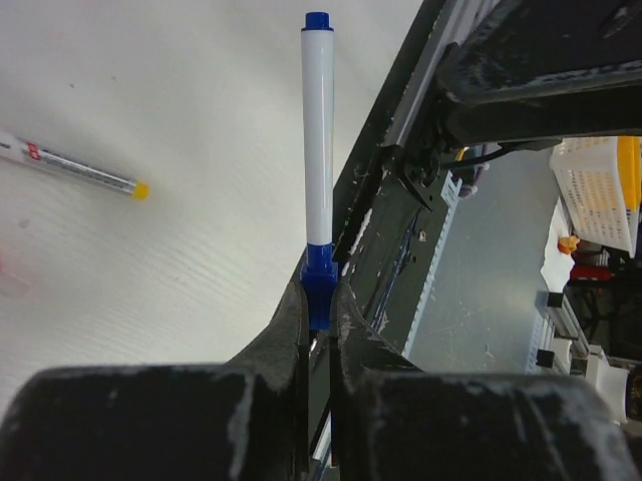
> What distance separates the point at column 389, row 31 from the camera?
37.2 centimetres
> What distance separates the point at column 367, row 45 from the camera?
34.8 centimetres
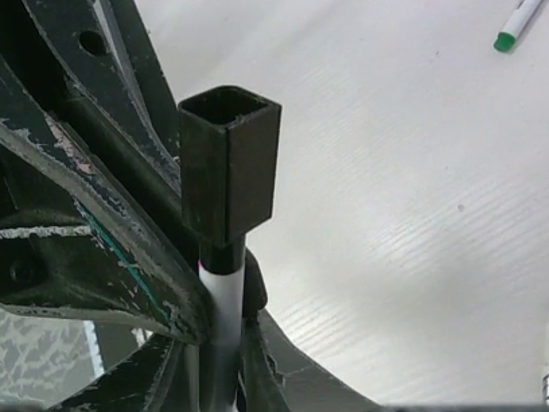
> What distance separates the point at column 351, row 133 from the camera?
37.4 centimetres
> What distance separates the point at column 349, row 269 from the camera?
34.6 centimetres
